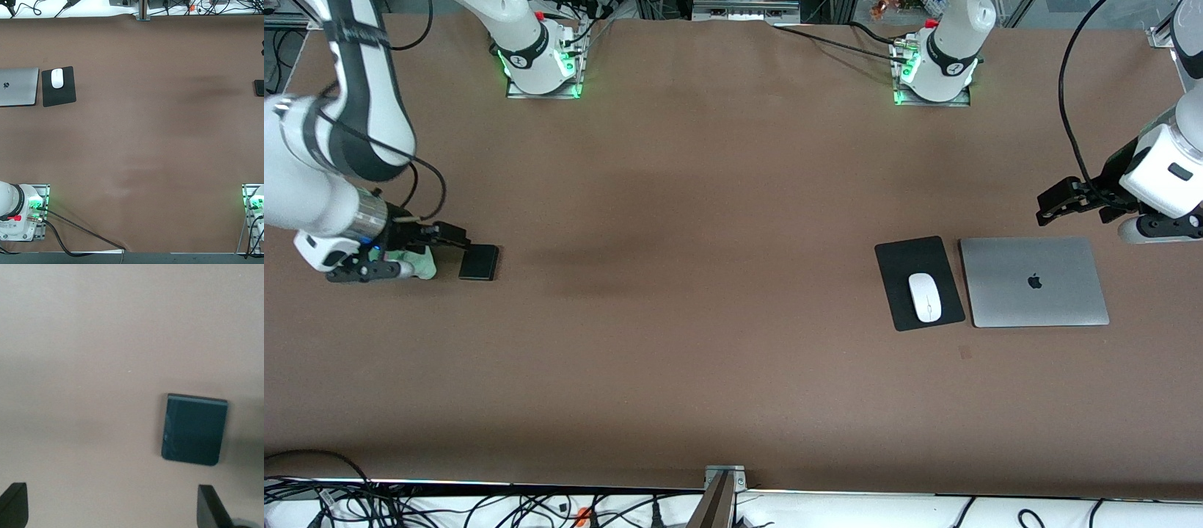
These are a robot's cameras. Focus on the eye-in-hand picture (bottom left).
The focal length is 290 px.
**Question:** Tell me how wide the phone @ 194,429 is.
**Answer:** The phone @ 194,429 measures 2.8 inches across.

